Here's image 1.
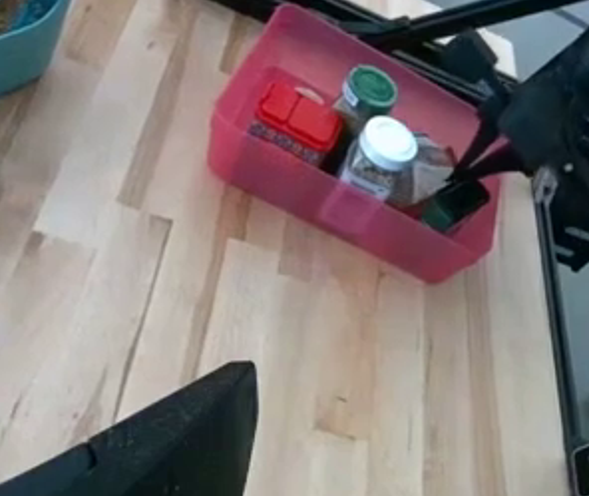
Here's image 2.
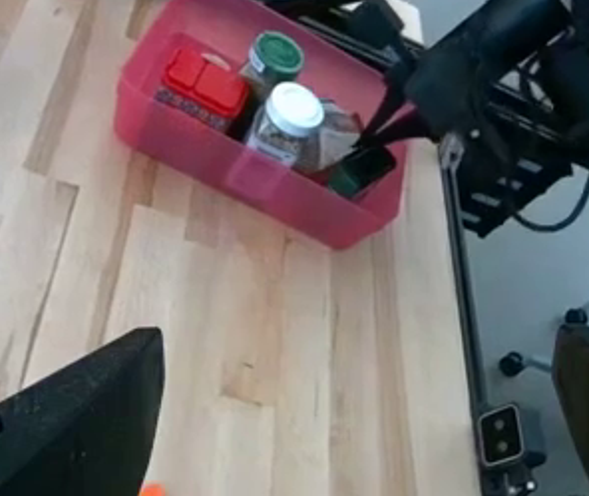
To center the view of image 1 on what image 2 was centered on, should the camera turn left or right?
right
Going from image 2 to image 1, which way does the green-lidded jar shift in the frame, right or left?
right
